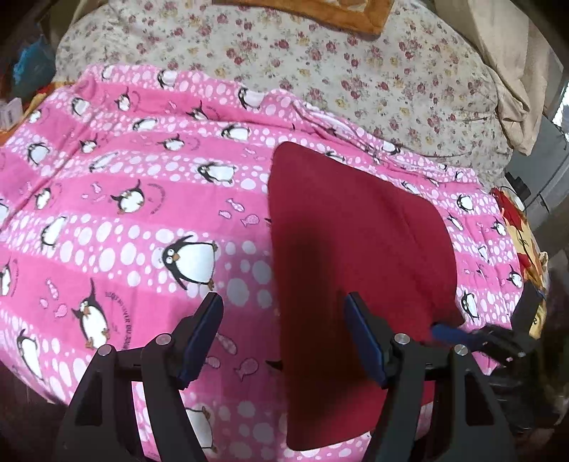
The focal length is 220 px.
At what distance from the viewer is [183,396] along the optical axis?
120 millimetres

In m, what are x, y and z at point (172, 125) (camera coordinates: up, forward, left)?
(0.212, 0.332, 0.210)

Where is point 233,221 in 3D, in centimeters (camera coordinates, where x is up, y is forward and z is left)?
(1.7, 22.0, 5.3)

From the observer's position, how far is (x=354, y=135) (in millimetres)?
400

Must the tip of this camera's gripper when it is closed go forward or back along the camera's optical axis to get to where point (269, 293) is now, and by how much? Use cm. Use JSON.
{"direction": "forward", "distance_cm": 5.3}

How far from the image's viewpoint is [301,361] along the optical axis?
0.116 m

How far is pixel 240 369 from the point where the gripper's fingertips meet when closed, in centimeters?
7.4

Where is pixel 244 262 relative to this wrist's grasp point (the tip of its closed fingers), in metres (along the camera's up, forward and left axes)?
(0.013, 0.065, 0.036)

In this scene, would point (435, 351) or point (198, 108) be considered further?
point (198, 108)

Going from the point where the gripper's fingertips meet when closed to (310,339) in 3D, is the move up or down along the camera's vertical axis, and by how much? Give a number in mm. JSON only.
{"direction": "down", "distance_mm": 27}

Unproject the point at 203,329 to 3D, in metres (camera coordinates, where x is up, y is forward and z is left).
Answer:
(-0.040, 0.085, 0.035)

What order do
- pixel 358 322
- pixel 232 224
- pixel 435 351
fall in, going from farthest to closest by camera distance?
pixel 232 224 > pixel 358 322 > pixel 435 351

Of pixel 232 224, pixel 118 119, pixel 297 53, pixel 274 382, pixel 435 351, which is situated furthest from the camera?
pixel 297 53

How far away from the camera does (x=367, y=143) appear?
0.406 meters

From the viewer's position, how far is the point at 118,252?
163mm

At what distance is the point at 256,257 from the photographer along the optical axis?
202 millimetres

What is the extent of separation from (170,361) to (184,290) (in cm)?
11.1

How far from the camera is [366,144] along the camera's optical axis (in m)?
0.408

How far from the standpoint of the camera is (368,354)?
0.239 feet

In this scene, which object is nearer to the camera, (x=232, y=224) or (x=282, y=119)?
(x=232, y=224)

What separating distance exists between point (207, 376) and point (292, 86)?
477 millimetres

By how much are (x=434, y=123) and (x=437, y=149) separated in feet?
0.245

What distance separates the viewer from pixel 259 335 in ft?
0.531

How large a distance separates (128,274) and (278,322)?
138 mm

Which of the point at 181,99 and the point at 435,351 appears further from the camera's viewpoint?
the point at 181,99

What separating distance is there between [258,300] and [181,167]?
201 mm

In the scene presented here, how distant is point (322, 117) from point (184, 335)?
1.373 ft
